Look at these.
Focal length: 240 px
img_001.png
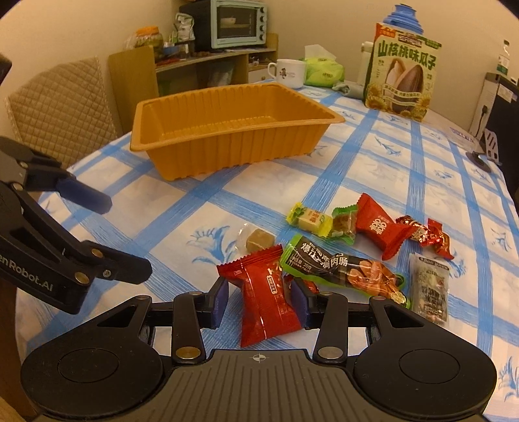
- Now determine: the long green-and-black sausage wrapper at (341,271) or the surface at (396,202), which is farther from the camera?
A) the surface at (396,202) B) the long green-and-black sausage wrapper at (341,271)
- A
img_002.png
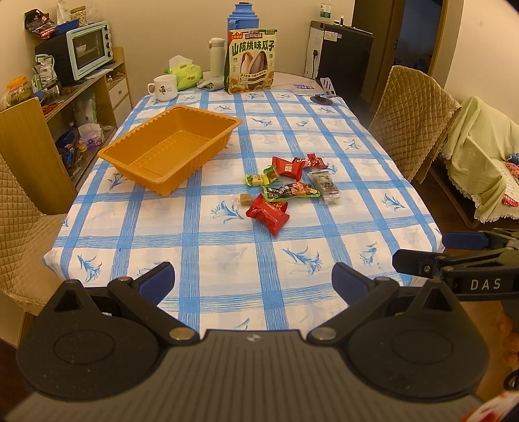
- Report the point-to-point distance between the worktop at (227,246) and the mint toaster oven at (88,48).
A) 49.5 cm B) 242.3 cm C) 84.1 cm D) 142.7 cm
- D
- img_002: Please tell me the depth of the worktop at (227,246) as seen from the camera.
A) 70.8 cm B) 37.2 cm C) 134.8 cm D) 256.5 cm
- B
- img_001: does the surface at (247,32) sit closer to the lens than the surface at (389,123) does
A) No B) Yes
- A
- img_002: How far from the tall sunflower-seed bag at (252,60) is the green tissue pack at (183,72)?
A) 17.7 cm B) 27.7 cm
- B
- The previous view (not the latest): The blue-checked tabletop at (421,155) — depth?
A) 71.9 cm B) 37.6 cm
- B
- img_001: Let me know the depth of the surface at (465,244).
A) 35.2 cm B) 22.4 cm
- B
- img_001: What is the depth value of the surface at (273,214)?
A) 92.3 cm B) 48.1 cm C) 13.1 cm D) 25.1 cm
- D
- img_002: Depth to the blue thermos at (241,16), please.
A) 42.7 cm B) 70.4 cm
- B
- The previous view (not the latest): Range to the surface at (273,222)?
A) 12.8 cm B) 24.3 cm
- B
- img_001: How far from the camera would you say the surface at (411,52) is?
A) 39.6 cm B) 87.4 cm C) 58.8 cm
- A
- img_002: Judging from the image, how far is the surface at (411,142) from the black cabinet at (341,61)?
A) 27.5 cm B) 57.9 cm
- B
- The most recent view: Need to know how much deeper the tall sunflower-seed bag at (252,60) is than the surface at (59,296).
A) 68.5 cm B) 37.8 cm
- A
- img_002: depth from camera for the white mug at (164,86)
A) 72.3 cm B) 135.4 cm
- A
